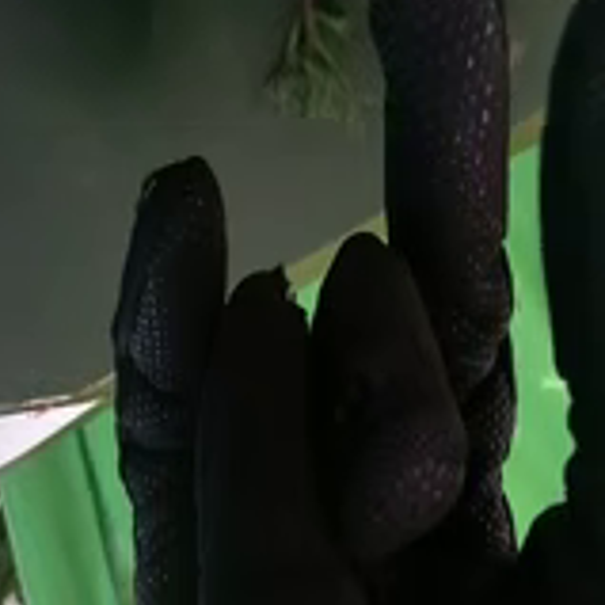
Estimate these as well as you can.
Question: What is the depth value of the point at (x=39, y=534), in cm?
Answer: 127.6

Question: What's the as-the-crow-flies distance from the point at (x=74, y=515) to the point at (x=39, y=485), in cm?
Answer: 10.5

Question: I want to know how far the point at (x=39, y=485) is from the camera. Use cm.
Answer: 128.6

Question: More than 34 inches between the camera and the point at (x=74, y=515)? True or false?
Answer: True

